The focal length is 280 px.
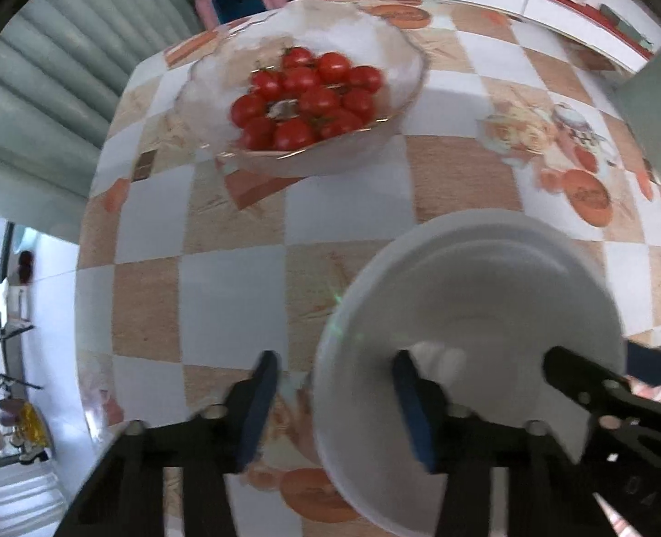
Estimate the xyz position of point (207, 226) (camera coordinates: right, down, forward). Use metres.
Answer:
(-0.076, -0.026, 0.161)

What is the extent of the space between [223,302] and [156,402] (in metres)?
0.090

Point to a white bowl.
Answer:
[501,295]

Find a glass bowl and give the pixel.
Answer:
(387, 56)

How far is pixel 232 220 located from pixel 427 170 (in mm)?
118

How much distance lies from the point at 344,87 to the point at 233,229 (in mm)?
110

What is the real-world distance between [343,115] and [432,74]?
9.7 cm

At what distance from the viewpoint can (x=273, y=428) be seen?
0.447 ft

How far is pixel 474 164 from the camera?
146 millimetres

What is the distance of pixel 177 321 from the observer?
154 mm

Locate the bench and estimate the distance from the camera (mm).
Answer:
[232,276], 154 mm

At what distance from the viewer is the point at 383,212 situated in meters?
0.148

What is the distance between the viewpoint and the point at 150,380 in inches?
5.91

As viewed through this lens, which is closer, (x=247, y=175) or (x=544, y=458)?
(x=544, y=458)

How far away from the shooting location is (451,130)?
0.152 meters

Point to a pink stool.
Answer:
(236, 2)

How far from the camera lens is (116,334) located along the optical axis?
160 mm

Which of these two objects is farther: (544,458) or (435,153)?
(435,153)

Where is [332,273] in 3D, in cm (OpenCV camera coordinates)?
(0.1, 0.3, 14.6)

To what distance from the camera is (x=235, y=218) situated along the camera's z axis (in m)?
0.160
